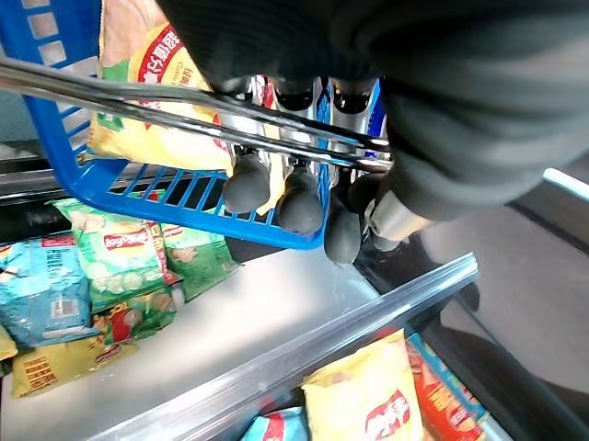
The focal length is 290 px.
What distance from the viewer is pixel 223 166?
29.1 centimetres

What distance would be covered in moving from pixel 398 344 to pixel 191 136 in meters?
0.37

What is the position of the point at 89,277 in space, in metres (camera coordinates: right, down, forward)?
(-0.357, 0.072, 0.483)

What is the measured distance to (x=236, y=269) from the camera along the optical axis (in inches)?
28.68

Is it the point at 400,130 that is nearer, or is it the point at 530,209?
the point at 400,130

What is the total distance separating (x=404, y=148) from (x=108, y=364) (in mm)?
645

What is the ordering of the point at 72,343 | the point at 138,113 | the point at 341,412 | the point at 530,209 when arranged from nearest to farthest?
the point at 138,113 < the point at 341,412 < the point at 72,343 < the point at 530,209

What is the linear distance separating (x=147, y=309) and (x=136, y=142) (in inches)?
15.34

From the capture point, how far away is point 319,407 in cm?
33.1

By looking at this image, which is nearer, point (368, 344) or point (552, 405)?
point (368, 344)

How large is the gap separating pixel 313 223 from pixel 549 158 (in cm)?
8.0

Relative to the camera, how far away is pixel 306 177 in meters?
0.14

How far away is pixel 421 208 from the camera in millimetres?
81

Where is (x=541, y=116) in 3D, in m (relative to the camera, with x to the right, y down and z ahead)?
(0.041, -0.020, 0.048)

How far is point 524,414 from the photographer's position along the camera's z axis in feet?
2.13

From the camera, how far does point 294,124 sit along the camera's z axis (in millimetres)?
105

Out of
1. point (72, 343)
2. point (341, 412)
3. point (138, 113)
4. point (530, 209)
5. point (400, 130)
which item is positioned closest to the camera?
point (400, 130)

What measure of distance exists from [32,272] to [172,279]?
20.7cm

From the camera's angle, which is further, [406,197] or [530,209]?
[530,209]

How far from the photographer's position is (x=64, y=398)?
1.568ft

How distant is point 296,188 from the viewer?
0.13 meters

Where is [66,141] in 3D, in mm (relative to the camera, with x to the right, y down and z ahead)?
(-220, -87, 269)

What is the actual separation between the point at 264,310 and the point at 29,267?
426 millimetres
